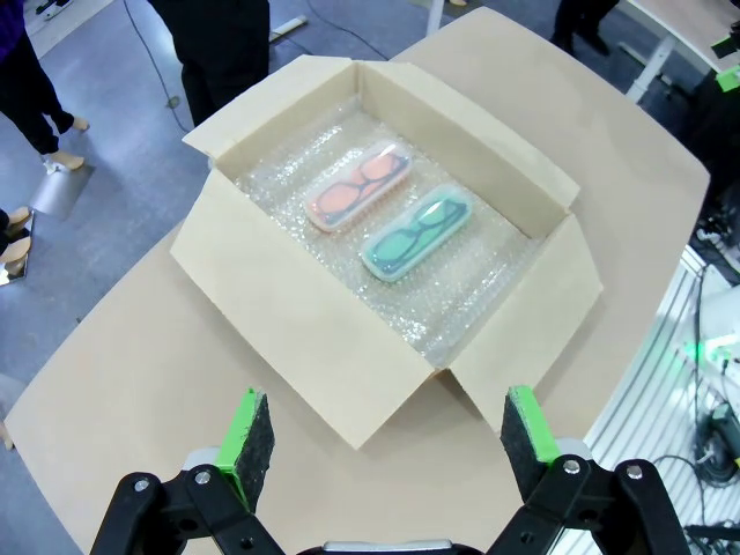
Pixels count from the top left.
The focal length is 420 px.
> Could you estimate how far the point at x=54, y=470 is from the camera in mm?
Approximately 410 mm.
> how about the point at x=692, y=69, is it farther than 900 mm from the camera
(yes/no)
yes
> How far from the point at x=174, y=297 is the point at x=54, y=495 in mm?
About 335 mm.
